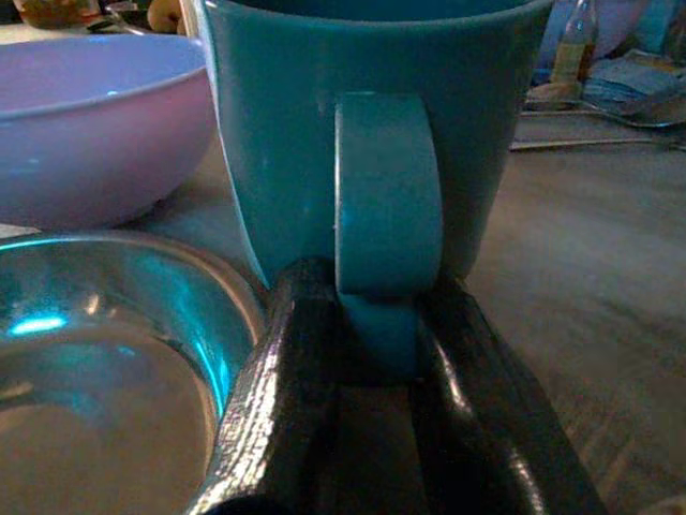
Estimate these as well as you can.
Q1. How far away does point (536, 263) sit from the point where this was shot in centimeters? Number only.
A1. 18.4

Q2. How far away does point (55, 497) sit from the point where this was shot in centimeters? Number only.
A2. 10.6

Q3. How far away does point (675, 207) sit from the point where this was shot in centimeters? Number only.
A3. 22.0

Q4. How far away does point (309, 40) sit from the point where this was shot in centimeters? Number only.
A4. 7.2

Q5. How far away does point (288, 86) sit from the point where this was shot in centimeters? Number only.
A5. 7.6

Q6. How far away does point (48, 270) sit from the point where this was shot in centimeters? Number only.
A6. 14.6

Q7. In this picture, how far from the camera is point (645, 338) in centimeters? Number only.
A7. 14.5

Q8. Give an estimate of the distance between point (645, 338) and point (536, 263). I need it in centimeters. Number only.
A8. 5.0

